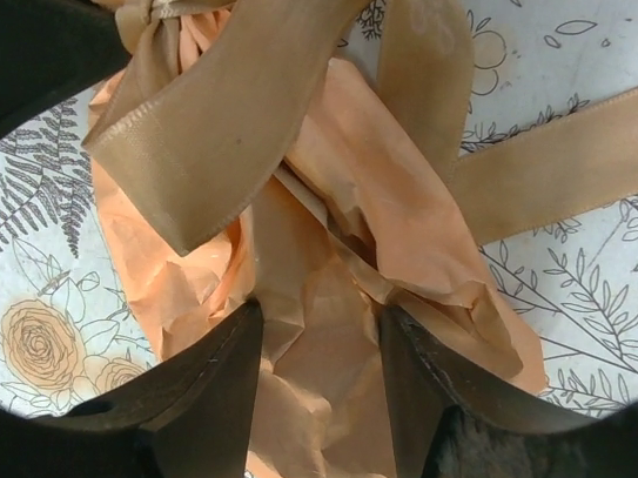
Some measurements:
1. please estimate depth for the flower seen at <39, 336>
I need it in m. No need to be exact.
0.20 meters
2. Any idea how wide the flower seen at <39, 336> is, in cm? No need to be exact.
4 centimeters
